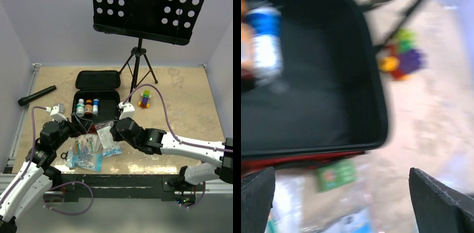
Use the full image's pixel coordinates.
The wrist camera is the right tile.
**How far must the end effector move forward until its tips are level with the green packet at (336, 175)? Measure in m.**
0.097 meters forward.

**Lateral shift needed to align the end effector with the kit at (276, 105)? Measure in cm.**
Probably 9.0 centimeters to the left.

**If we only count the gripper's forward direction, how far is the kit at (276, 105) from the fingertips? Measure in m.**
It's 0.151 meters.

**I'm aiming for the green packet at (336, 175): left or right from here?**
From what I can see, left.

